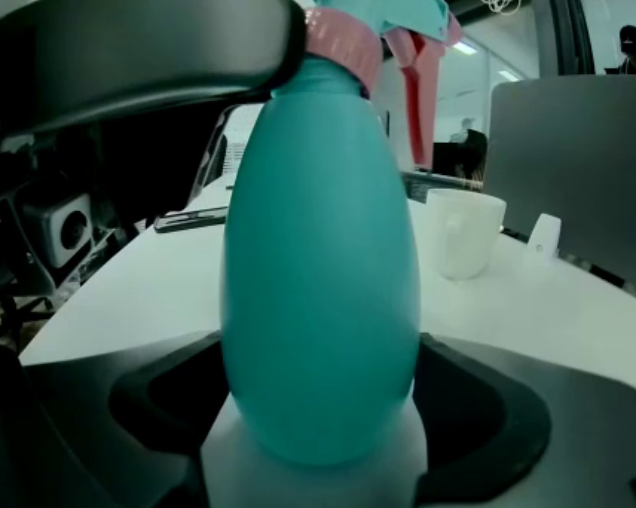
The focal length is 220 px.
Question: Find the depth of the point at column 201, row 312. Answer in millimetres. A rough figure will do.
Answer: 167

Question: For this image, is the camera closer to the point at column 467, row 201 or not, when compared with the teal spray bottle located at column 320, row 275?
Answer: no

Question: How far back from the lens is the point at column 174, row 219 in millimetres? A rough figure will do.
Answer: 358

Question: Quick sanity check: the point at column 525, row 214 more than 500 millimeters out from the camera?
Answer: no

